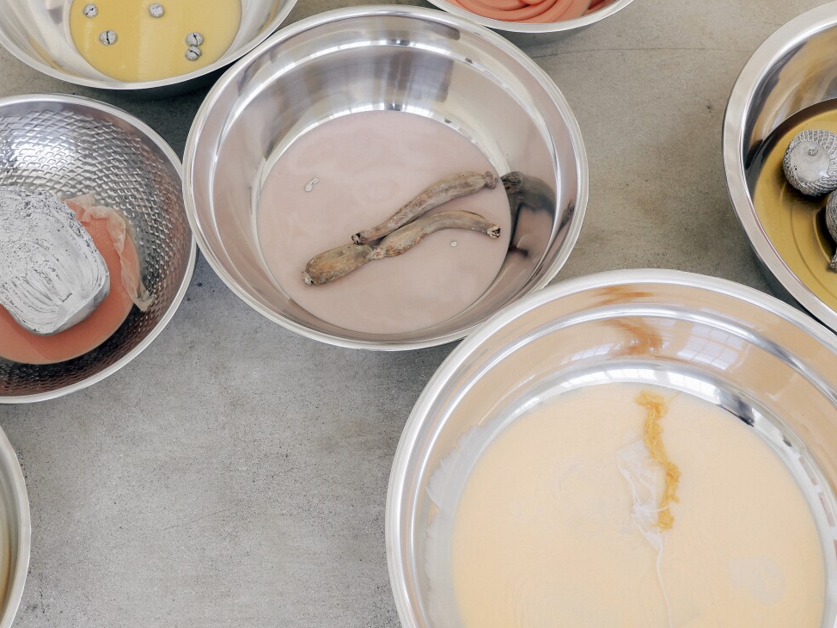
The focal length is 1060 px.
**Give the depth of the stainless steel bowl at <832, 472> relative to the camera. In meters, please. Roughly is fine. Number only.**
0.75

**Let me know the depth of the dried root stick at <392, 243>. In meters, please. Roughly is fine. Number only.**
0.83

**Please report the distance between the lens and pixel <693, 298>. In meters, please. Roughly is fine. Number only.**
0.74

**what depth is pixel <709, 595> at
In meters, please. Roughly is fine. Number only.**
0.72

**Depth estimate for pixel <584, 501>, please. In meters, please. Roughly is fine. Number only.**
0.75

